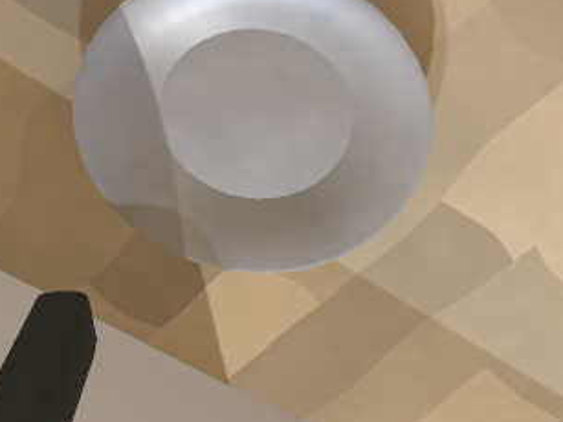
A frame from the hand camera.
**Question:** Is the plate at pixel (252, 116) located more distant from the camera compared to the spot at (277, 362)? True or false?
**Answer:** false

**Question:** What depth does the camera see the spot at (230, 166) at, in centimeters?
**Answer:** approximately 36.0 centimeters

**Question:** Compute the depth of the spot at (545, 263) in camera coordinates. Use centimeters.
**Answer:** approximately 39.2 centimeters

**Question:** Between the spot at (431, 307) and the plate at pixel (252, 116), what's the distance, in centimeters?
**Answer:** approximately 15.5 centimeters

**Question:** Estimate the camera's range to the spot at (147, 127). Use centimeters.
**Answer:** approximately 34.7 centimeters

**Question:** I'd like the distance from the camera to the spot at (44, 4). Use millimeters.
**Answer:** approximately 321 millimeters

